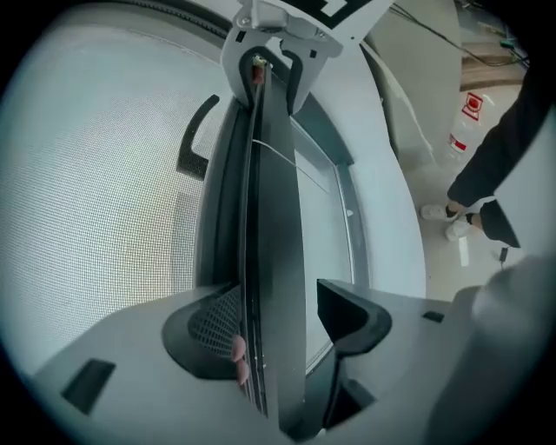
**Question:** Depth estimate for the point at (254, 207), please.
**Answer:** roughly 11.1 centimetres

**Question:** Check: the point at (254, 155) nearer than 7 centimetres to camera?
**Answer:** no

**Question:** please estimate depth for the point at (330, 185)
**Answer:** roughly 66.7 centimetres

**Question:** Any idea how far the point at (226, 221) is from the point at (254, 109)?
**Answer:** roughly 14.0 centimetres

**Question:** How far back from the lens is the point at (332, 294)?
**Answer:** roughly 7.0 centimetres

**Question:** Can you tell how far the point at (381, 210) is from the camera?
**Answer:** roughly 58.5 centimetres

